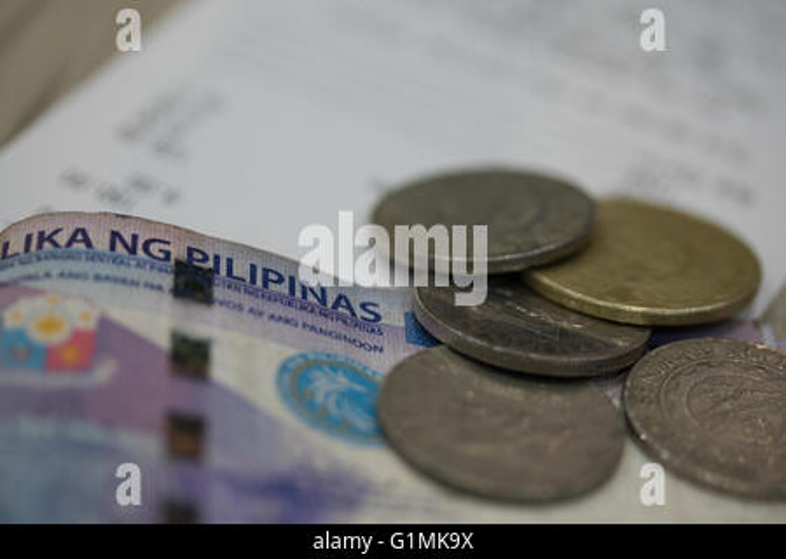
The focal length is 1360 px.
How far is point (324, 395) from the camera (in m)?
0.135
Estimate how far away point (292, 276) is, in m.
0.147
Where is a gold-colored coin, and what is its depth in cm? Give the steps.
Location: (654, 268)
Endpoints: (526, 273), (760, 269)
Apparent size = √((760 − 526)² + (273 − 269)²) = 234 px
Actual size ≈ 2.6 cm
Distance = focal length × actual size ÷ apparent size = 1360 × 2.6 ÷ 234 = 15.1 cm
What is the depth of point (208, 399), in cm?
13.0
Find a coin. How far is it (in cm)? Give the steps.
Location: (498, 428)
Endpoints: (378, 400), (619, 456)
Apparent size = √((619 − 378)² + (456 − 400)²) = 247 px
Actual size ≈ 2.4 cm
Distance = focal length × actual size ÷ apparent size = 1360 × 2.4 ÷ 247 = 13.2 cm
